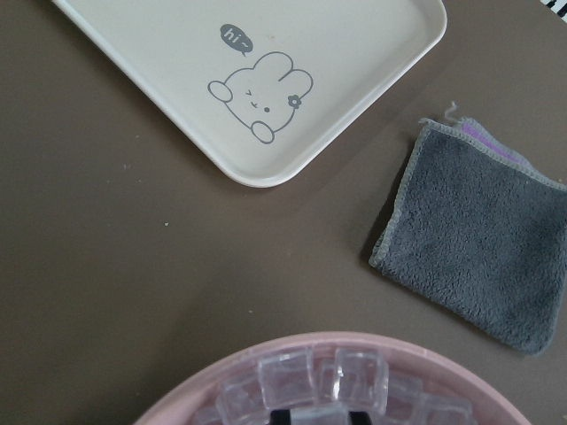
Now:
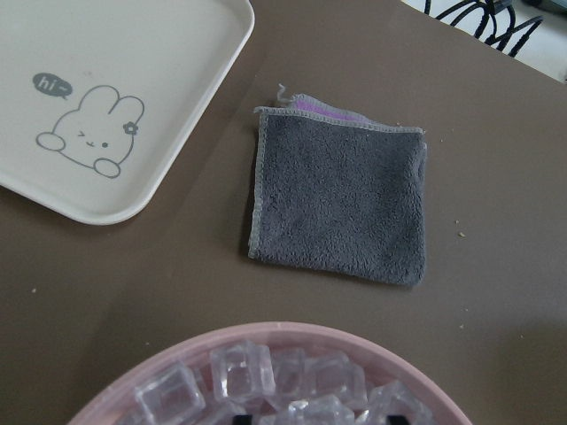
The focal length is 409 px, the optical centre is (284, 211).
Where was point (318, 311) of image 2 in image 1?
[420, 343]
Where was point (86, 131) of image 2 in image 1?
[254, 91]
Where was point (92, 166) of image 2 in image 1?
[250, 126]
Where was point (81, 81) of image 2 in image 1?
[263, 43]
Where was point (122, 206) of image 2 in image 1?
[266, 173]
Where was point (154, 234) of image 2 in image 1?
[286, 209]
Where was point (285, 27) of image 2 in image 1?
[471, 45]
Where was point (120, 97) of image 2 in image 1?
[293, 68]
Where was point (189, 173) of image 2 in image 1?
[335, 161]
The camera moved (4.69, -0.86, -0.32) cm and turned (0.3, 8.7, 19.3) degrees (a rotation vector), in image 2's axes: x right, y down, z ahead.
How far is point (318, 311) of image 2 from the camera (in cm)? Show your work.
Same point in image 1: (420, 343)
Lens distortion: small
Corrected for the turn = (420, 343) rotated by (-0.3, -8.7, -19.3) degrees = (389, 299)
Parallax in x = 389 − 318 = 71 px
Pixels from centre = 389 − 284 = 105 px
Depth = (focal length × move right − pixels from centre × move ahead) ÷ parallax = (409 × 4.69 − 105 × (-0.32)) ÷ 71 = (1918.21 − (-33.6)) ÷ 71 = 1951.81 ÷ 71 = 27.5 cm
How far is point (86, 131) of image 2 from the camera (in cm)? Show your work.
Same point in image 1: (254, 91)
Lens distortion: small
Corrected for the turn = (254, 91) rotated by (-0.3, -8.7, -19.3) degrees = (152, 117)
Parallax in x = 152 − 86 = 66 px
Pixels from centre = 152 − 284 = -132 px
Depth = (focal length × move right − pixels from centre × move ahead) ÷ parallax = (409 × 4.69 − (-132) × (-0.32)) ÷ 66 = (1918.21 − 42.24) ÷ 66 = 1875.97 ÷ 66 = 28.4 cm
